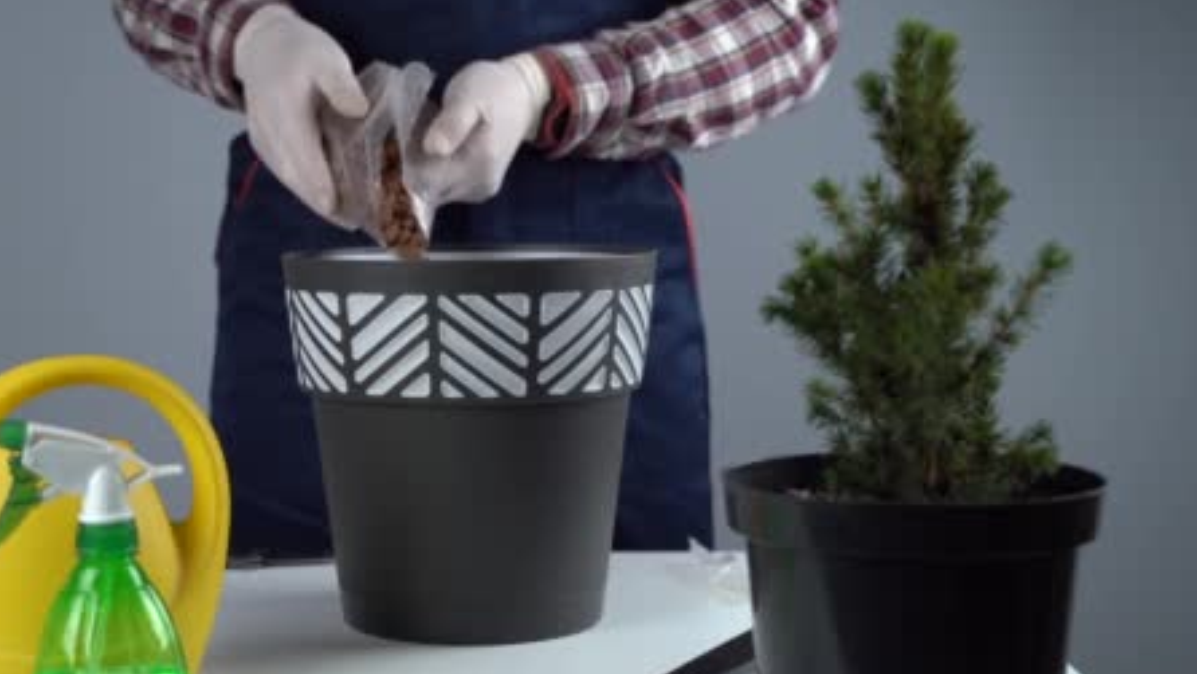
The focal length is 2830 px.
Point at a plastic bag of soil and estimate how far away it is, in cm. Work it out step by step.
Location: (385, 157)
Edge pixels: (385, 65), (387, 248)
Size in pixels = √((387 - 385)² + (248 - 65)²) = 183 px
Actual size ≈ 13.6 cm
Distance = focal length · actual size / size in pixels = 2830 · 13.6 / 183 = 210.3 cm
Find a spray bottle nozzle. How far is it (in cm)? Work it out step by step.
Location: (63, 476)
Edge pixels: (9, 484), (178, 465)
Size in pixels = √((178 - 9)² + (484 - 465)²) = 170 px
Actual size ≈ 9.6 cm
Distance = focal length · actual size / size in pixels = 2830 · 9.6 / 170 = 159.8 cm
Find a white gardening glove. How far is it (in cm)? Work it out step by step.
Location: (293, 100)
Edge pixels: (275, 6), (318, 213)
Size in pixels = √((318 - 275)² + (213 - 6)²) = 211 px
Actual size ≈ 16.2 cm
Distance = focal length · actual size / size in pixels = 2830 · 16.2 / 211 = 217.3 cm
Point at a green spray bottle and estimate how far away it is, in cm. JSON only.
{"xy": [97, 613], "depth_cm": 156.8}
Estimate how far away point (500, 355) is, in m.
1.81
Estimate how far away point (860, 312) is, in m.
1.52
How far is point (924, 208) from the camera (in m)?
1.53
